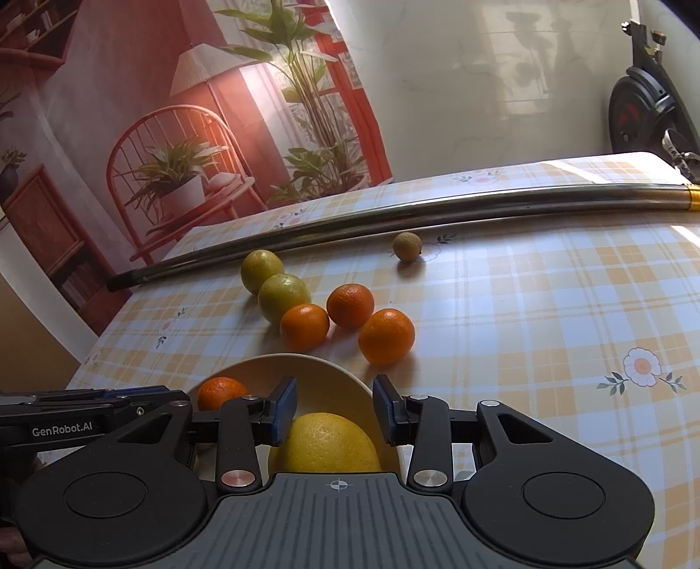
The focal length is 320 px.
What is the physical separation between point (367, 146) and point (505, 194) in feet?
3.013

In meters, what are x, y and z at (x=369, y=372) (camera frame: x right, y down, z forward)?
(0.025, 0.045, 0.227)

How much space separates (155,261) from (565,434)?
1.063 meters

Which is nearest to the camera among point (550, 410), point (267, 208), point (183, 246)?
point (550, 410)

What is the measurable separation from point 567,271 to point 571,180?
0.181 metres

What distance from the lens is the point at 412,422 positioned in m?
0.094

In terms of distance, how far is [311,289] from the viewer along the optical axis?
0.324 m

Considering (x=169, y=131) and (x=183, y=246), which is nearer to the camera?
(x=183, y=246)

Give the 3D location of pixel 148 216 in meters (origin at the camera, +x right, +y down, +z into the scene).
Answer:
(-0.559, -0.275, 0.844)

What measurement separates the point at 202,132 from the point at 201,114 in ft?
0.192

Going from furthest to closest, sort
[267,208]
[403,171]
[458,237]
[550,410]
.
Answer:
[403,171] → [267,208] → [458,237] → [550,410]

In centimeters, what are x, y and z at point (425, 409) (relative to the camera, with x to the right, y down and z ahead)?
(2.6, 3.0, 9.0)

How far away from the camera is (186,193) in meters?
0.866

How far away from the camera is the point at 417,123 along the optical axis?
115.4 cm

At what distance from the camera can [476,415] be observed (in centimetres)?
8.8

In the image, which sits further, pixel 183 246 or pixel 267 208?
pixel 267 208

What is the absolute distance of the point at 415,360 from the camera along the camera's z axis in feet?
0.719

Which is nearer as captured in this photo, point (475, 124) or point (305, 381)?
point (305, 381)

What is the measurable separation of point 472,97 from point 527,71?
0.281 meters

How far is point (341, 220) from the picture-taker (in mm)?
351

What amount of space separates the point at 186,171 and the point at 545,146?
137.7 centimetres

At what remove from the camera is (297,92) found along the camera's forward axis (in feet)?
2.862

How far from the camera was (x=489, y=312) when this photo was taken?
0.728 ft
